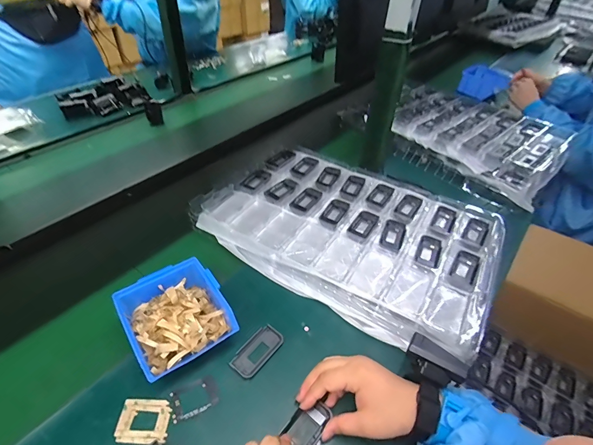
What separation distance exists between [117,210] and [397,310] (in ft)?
2.021

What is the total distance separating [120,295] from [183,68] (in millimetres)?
811

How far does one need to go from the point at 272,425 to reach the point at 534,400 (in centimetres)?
69.5

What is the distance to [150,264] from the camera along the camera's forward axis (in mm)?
574

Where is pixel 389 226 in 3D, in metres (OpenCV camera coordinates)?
(0.168, 0.006, 0.602)

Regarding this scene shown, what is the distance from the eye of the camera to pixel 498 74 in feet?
3.647

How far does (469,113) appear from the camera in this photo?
2.996 ft

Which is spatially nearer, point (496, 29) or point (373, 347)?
point (373, 347)

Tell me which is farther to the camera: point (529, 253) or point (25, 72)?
point (25, 72)

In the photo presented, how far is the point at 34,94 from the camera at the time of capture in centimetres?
121.5

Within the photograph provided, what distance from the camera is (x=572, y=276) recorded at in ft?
2.441

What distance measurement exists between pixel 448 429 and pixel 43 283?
2.337 feet

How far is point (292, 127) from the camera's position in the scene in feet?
3.063

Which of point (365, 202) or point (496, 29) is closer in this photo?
point (365, 202)

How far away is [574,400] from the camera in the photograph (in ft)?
2.487

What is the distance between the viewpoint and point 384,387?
0.374 metres

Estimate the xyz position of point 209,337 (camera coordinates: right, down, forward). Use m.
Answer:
(-0.116, 0.153, 0.445)

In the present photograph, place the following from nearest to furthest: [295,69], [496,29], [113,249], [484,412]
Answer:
[484,412]
[113,249]
[295,69]
[496,29]

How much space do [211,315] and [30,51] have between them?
1.250 m

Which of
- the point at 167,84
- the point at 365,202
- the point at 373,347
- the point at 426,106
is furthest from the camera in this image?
the point at 167,84

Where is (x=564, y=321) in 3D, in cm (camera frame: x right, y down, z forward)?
(60.9, 22.4, 75.8)

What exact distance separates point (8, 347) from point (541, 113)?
49.54 inches

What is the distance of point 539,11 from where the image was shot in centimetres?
177.0
